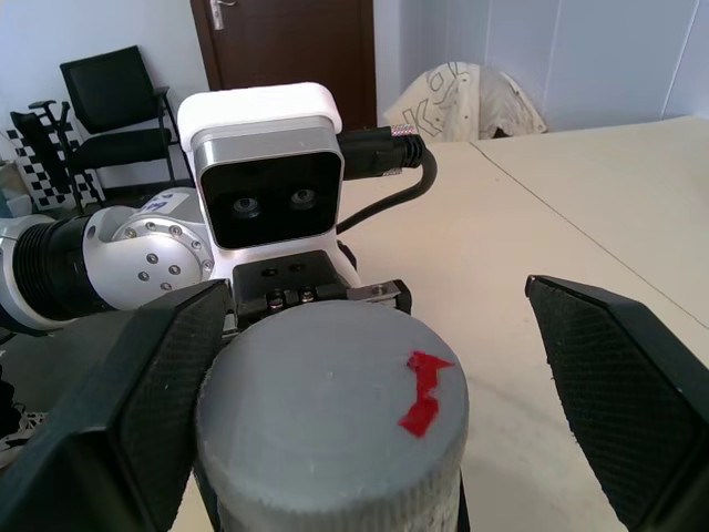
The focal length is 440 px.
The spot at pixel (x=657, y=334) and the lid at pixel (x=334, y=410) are 52 millimeters apart.
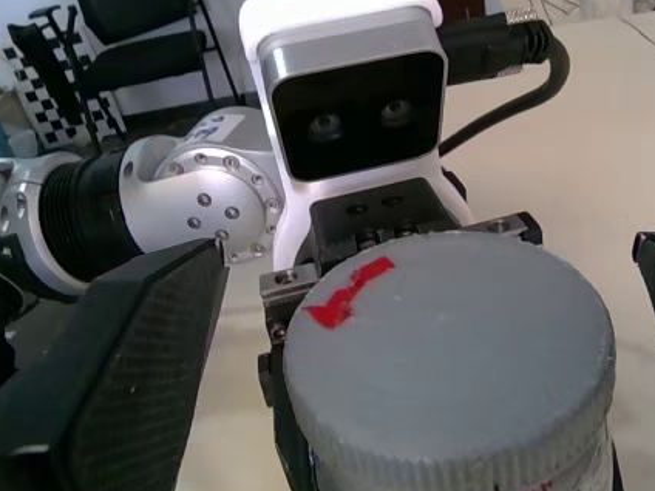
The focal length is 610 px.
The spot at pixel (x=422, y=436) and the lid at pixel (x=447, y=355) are 13 millimeters apart.
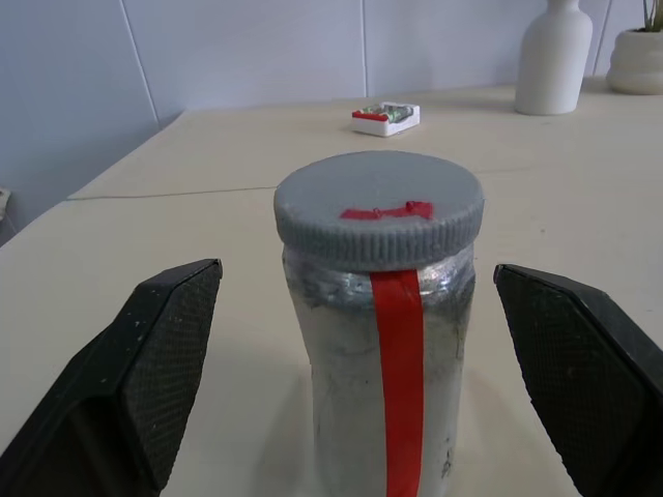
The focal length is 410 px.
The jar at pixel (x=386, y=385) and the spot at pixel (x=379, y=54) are 762 millimeters apart.
